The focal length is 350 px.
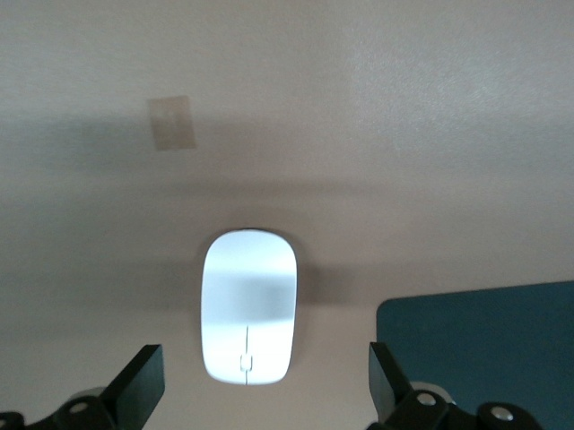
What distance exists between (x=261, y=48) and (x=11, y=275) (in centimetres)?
21.5

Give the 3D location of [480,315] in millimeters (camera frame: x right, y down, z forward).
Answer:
(135, 69, 245)

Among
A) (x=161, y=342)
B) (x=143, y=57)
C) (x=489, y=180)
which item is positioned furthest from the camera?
(x=161, y=342)

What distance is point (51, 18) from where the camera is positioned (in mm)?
184

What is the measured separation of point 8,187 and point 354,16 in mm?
227

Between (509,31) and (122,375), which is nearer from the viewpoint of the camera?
(122,375)

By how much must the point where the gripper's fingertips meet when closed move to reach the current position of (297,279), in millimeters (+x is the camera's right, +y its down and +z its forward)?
(15, -22, 69)

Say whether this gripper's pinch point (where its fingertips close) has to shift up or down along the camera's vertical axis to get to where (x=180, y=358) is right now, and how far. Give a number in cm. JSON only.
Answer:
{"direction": "down", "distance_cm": 3.8}

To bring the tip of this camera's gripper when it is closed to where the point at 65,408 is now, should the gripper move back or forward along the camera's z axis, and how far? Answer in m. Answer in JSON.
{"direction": "back", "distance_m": 0.062}

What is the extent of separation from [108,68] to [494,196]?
9.63 inches

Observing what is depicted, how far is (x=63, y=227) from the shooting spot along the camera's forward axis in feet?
0.712

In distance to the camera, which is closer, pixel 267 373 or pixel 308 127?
pixel 308 127

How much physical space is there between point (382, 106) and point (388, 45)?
3.3cm

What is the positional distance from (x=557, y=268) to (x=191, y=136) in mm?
258

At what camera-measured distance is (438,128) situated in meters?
0.208

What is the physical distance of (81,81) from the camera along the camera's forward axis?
19.3cm

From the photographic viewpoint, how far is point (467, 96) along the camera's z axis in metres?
0.203

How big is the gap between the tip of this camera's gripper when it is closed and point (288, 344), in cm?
6.7

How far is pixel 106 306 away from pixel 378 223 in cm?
19.1

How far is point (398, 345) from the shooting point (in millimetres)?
250

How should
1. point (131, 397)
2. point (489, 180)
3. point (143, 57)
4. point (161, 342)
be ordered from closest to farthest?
1. point (131, 397)
2. point (143, 57)
3. point (489, 180)
4. point (161, 342)

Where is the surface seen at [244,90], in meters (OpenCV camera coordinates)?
(-0.026, -0.073, 0.198)

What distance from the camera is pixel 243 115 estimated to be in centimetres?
20.2

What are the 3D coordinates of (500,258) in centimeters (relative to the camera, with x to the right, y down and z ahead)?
(14.3, 2.7, 23.4)

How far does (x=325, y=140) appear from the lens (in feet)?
0.681

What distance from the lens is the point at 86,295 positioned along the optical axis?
0.231m

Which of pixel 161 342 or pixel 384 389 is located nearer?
pixel 384 389
